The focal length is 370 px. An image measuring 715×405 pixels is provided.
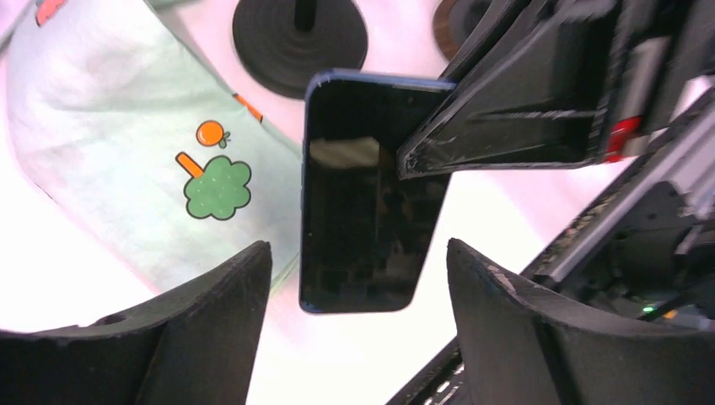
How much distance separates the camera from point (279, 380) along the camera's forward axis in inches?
10.47

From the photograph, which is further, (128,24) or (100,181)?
(100,181)

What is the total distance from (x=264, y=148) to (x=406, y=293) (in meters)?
0.155

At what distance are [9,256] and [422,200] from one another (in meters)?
0.275

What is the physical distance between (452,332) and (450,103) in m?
0.216

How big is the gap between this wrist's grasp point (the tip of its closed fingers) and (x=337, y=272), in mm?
59

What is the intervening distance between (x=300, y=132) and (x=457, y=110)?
17.8 centimetres

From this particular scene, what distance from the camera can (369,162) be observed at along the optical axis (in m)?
0.165

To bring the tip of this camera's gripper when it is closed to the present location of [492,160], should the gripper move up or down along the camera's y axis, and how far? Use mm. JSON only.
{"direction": "up", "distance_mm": 38}

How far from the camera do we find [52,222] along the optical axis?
250 mm

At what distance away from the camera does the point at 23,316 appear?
0.238 meters

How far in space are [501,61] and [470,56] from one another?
0.019m

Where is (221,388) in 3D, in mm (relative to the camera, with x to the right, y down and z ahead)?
(-37, 49, 95)

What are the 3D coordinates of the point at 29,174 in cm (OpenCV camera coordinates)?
(-22.5, -2.0, 24.3)

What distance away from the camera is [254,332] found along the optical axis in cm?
12.4

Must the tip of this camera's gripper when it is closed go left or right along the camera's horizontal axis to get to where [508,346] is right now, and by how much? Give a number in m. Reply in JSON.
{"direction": "right", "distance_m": 0.037}

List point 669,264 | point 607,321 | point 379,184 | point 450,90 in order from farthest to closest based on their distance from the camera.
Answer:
1. point 669,264
2. point 379,184
3. point 450,90
4. point 607,321

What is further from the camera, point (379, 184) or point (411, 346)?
point (411, 346)

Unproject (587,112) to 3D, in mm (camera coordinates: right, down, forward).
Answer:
(89, -36, 143)

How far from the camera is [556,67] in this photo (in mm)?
138

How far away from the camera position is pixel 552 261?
1.094 ft

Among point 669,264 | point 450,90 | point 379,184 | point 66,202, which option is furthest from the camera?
point 669,264

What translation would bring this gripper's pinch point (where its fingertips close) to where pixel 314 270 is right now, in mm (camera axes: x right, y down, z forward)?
(-25, 18, 52)

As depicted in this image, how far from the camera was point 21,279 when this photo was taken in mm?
241

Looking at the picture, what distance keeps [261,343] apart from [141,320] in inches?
8.34

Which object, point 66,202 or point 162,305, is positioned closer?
point 162,305

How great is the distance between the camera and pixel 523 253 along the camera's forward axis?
1.080ft
